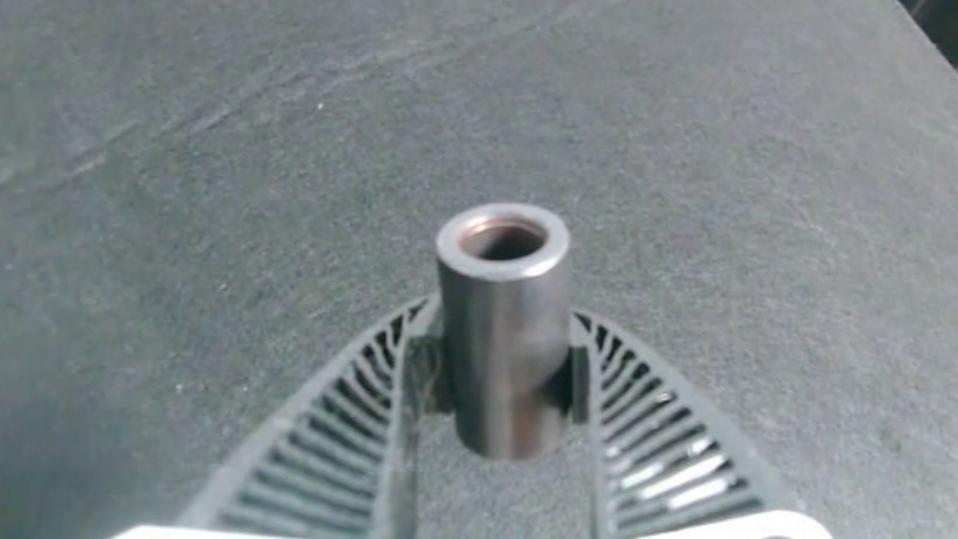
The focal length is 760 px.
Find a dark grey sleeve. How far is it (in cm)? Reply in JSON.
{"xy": [502, 321], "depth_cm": 11.6}
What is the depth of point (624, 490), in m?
0.092
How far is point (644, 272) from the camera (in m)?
0.277
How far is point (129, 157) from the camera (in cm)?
23.4
